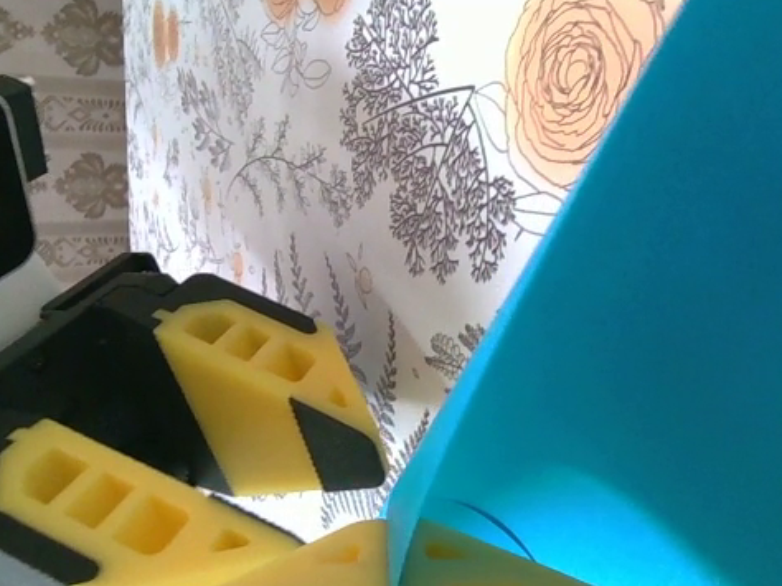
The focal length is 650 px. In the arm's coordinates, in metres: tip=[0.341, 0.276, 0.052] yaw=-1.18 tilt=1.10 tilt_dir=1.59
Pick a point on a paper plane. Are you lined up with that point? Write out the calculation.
Paper plane: at (677, 322)
Where the gripper would land if it went straight down: (509, 517)
Error right in the picture ~ 0.023 m
Error up in the picture ~ 0.033 m
Picture right, in the arm's axes = (cos(yaw), sin(yaw)) = (cos(-1.18), sin(-1.18)) = (0.381, -0.925)
Picture up, in the arm's axes = (-sin(yaw), cos(yaw)) = (0.925, 0.381)
Move = error right * picture right + error up * picture up = 0.023 * (0.381, -0.925) + 0.033 * (0.925, 0.381) = (0.039, -0.009) m
Target = tip + move = (0.341, 0.276) + (0.039, -0.009) = (0.380, 0.267) m
Distance to move = sqrt(0.039**2 + (-0.009)**2) = 0.040 m
Lined up (within 0.02 m)? 0.040 >= 0.02, so no
